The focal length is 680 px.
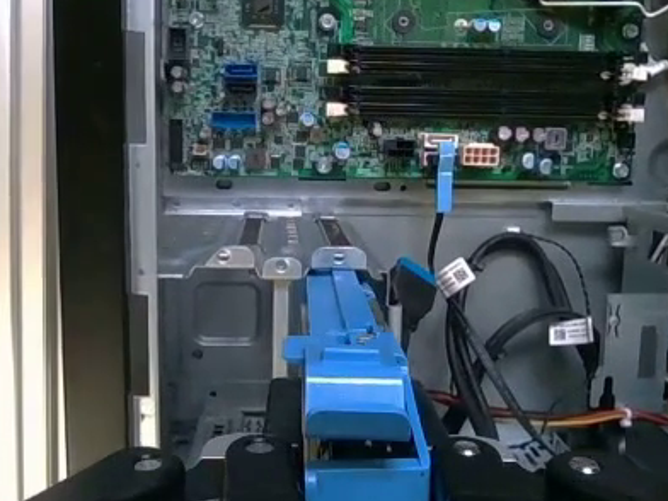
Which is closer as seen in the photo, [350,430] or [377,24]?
[350,430]

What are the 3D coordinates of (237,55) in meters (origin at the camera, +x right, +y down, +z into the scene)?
(-0.049, -0.099, 0.336)

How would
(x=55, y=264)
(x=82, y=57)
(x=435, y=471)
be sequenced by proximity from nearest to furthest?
(x=435, y=471)
(x=82, y=57)
(x=55, y=264)

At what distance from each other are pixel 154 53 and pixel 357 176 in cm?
17.6

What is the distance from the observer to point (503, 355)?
38.1cm

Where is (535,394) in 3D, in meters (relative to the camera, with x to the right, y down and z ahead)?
(0.115, 0.082, 0.396)

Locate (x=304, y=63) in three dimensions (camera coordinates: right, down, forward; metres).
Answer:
(-0.015, -0.095, 0.339)

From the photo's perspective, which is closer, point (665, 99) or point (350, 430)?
point (350, 430)

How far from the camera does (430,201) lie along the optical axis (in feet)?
1.204

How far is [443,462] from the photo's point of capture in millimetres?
120

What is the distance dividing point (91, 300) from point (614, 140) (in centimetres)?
28.4

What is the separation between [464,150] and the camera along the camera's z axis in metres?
0.343

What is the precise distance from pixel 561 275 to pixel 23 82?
311mm

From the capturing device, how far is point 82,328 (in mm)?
195

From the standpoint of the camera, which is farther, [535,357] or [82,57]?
[535,357]

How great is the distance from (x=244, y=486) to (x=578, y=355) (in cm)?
32.7

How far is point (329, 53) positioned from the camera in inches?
13.08

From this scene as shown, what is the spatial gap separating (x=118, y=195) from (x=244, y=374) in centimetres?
21.1

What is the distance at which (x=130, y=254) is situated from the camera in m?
0.195

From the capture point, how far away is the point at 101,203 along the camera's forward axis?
0.189m

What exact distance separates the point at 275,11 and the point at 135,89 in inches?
6.46

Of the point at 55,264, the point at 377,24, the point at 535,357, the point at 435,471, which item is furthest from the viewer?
the point at 535,357

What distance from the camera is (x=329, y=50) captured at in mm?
332
